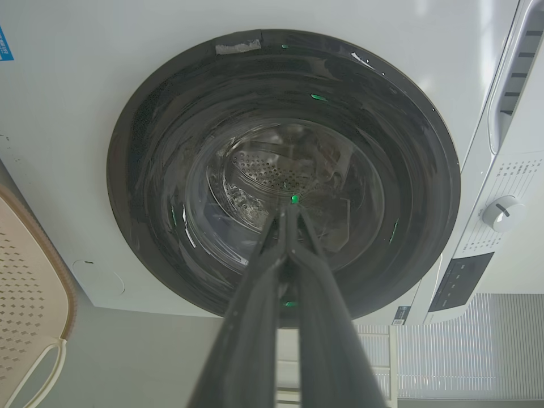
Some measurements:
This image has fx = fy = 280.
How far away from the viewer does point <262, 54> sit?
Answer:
291 mm
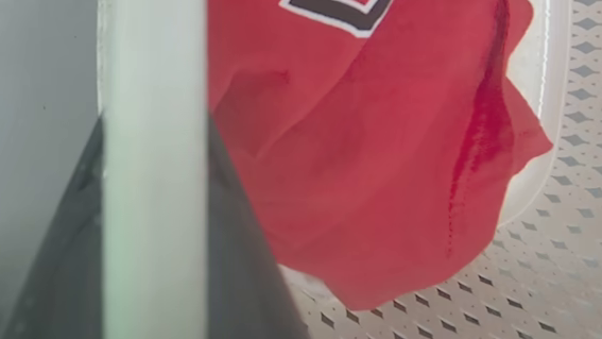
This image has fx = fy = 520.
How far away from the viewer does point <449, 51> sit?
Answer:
236 mm
